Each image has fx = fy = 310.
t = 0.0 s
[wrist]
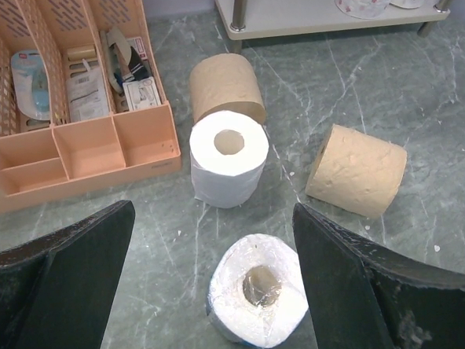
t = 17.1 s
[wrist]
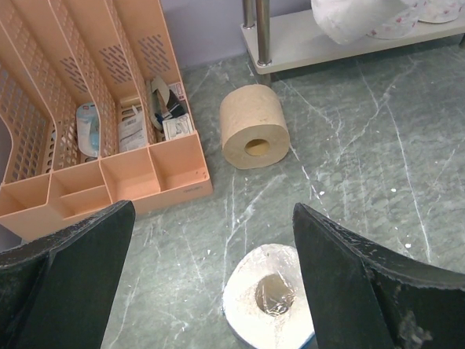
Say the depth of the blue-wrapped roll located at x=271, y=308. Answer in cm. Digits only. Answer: 30.7
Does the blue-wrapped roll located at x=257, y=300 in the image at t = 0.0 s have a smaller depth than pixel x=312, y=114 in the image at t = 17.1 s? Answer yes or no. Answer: Yes.
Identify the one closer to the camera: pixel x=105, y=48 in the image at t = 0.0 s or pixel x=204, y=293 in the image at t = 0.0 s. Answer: pixel x=204, y=293 in the image at t = 0.0 s
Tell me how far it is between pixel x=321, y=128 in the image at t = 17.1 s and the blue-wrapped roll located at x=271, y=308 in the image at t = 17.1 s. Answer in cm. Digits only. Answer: 38.7
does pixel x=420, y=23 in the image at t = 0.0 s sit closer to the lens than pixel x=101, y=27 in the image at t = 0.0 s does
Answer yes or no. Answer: No.
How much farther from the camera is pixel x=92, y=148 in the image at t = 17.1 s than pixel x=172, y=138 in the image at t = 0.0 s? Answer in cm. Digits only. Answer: 9.3
